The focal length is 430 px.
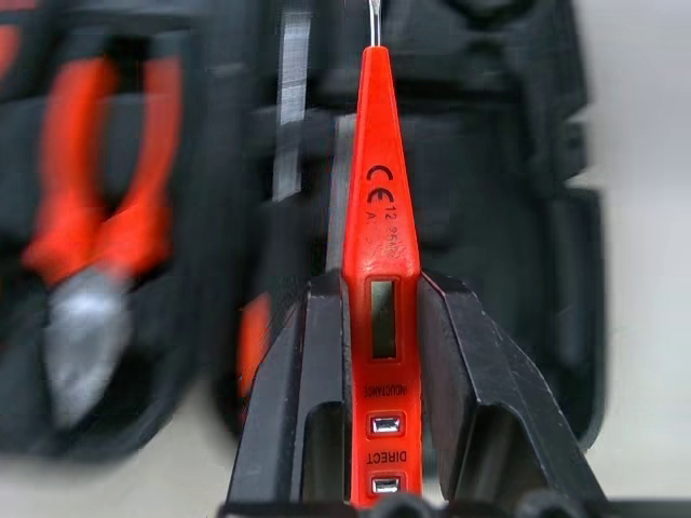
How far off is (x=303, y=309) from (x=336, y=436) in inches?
1.02

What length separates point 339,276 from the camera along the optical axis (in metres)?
0.09

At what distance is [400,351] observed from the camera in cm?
9.2

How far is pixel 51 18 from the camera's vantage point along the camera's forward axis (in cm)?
16.7

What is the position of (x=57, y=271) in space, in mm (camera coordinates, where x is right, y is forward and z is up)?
(-101, 150, -3)

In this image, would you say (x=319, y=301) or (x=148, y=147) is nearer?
(x=319, y=301)

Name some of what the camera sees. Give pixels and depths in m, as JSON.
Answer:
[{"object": "small orange screwdriver", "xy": [377, 216], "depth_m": 0.093}]

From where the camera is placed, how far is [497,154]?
0.18 metres

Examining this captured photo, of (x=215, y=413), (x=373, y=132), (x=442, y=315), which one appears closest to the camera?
(x=442, y=315)

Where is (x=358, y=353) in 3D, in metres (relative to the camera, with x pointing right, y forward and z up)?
(0.004, 0.092, -0.020)

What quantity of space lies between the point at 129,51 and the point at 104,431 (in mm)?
148

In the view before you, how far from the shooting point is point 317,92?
17.2 cm

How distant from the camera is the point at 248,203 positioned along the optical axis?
0.16 metres

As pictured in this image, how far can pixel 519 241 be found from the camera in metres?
0.17

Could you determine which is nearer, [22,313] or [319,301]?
[319,301]

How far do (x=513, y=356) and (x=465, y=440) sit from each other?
0.59 inches

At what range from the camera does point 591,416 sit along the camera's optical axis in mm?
141

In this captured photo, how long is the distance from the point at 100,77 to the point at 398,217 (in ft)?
0.48
